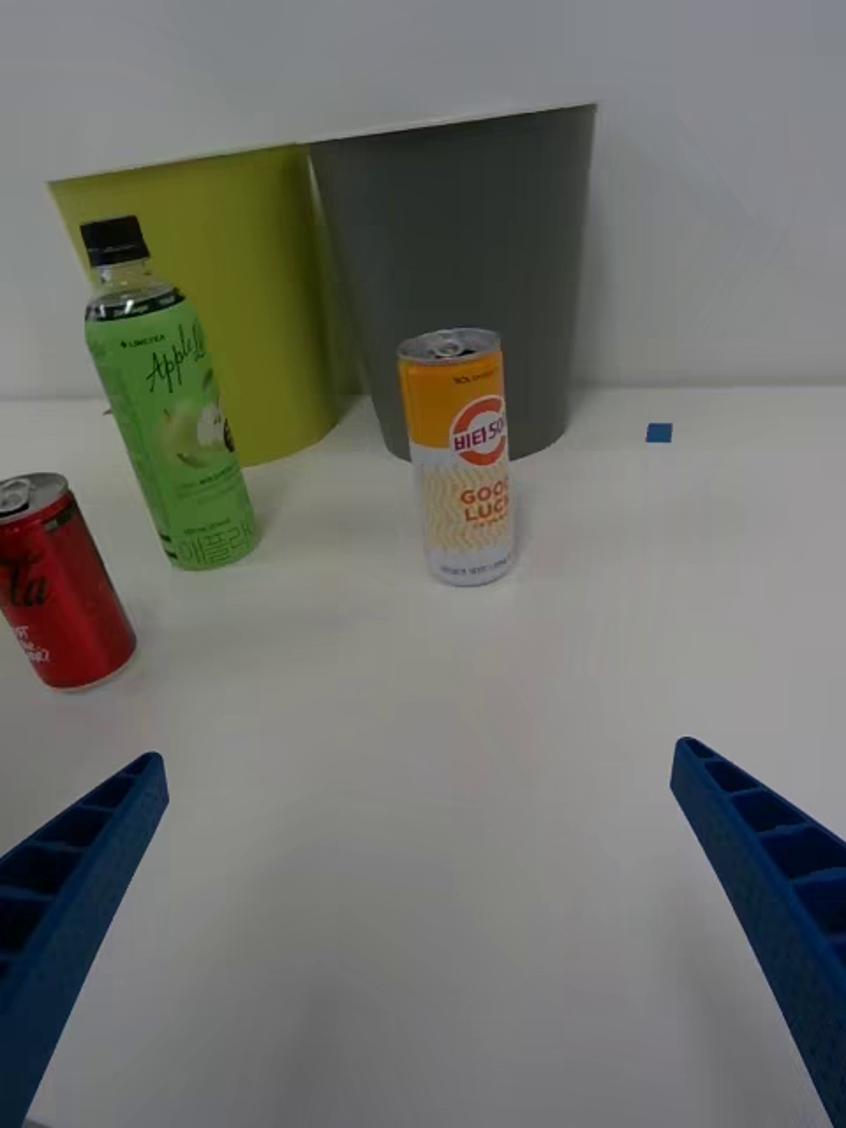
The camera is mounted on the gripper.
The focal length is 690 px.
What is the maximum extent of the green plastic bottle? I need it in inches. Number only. 8
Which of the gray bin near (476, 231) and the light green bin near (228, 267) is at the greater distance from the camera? light green bin
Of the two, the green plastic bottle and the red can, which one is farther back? green plastic bottle
